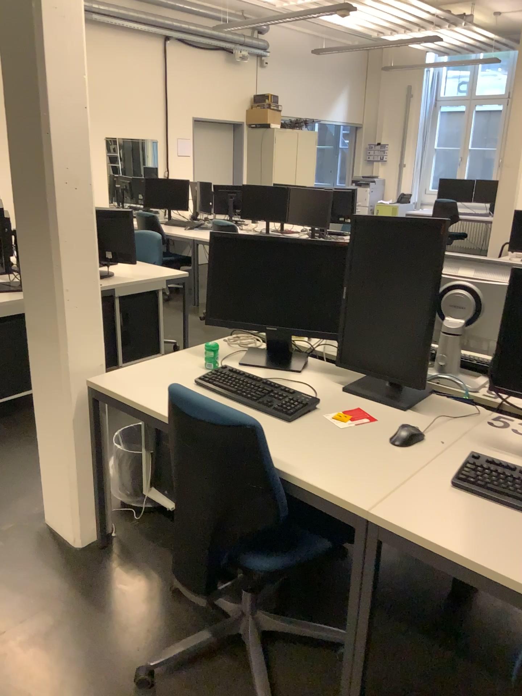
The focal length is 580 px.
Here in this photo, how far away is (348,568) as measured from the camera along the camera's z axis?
176cm

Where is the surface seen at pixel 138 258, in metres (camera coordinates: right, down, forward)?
(-0.90, -0.61, 4.31)

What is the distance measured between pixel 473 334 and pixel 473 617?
1.02 metres

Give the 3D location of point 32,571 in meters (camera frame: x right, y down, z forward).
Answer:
(-0.86, 0.87, 2.19)

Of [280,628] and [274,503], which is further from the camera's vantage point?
[280,628]

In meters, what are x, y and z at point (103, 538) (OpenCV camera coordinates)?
(-0.64, 0.81, 2.37)

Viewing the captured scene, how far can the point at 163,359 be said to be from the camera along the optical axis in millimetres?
2326

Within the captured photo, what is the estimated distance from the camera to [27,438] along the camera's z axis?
3.20 m

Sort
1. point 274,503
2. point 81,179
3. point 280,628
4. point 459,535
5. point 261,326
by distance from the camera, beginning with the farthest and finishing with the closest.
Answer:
point 261,326 > point 81,179 > point 280,628 > point 274,503 > point 459,535

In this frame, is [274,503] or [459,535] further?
[274,503]

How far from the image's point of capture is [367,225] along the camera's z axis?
6.66 feet

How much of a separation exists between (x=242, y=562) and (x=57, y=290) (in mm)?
1096

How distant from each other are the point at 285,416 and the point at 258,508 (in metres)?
0.42

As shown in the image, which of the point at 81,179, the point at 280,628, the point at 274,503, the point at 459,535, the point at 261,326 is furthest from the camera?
the point at 261,326

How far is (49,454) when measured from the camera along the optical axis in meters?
2.31

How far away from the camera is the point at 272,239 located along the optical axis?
2211 mm

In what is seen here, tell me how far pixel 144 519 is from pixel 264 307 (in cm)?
105

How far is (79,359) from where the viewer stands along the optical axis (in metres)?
2.11

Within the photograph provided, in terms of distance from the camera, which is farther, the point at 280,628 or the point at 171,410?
the point at 280,628

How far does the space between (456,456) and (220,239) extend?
1207 millimetres

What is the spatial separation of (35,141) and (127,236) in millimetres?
2209

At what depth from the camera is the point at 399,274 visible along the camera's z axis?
6.36 feet

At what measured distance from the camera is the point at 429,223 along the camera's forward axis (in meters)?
1.89
